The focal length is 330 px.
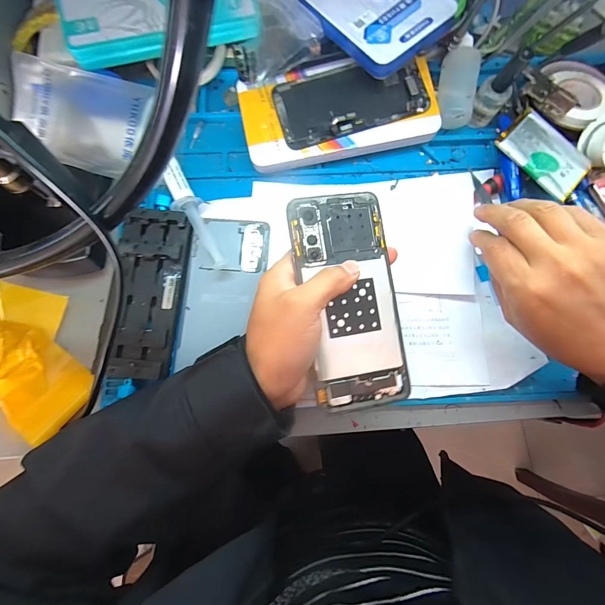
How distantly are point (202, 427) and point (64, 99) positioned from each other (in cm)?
33.4

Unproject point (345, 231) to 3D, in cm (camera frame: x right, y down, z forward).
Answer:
(3.3, -5.4, 25.0)

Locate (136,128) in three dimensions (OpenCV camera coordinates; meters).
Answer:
(-0.154, -0.162, 0.304)

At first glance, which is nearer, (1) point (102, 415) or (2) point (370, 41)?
(1) point (102, 415)

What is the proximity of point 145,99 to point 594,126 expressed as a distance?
418 millimetres

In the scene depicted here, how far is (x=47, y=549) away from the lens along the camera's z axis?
0.668ft

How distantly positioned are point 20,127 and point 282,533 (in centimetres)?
43.5

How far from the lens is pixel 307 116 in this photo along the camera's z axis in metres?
0.315

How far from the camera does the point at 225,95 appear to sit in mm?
354

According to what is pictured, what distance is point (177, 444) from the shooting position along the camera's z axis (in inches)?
8.27

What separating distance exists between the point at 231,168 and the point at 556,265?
0.290 meters

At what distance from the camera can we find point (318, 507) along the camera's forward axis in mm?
437

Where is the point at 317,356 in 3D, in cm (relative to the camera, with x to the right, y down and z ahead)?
(1.1, 3.9, 23.9)

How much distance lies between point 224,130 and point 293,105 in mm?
81

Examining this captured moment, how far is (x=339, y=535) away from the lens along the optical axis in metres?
0.346

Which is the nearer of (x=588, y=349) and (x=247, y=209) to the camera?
(x=588, y=349)

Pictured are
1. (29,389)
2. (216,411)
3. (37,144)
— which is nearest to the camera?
(216,411)

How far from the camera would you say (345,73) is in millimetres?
320

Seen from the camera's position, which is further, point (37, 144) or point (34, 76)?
point (34, 76)

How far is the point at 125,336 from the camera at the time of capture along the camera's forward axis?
11.03 inches

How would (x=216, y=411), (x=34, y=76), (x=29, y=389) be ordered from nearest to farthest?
(x=216, y=411) < (x=29, y=389) < (x=34, y=76)

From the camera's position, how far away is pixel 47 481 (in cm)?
21.0

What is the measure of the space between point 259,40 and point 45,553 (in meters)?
0.445
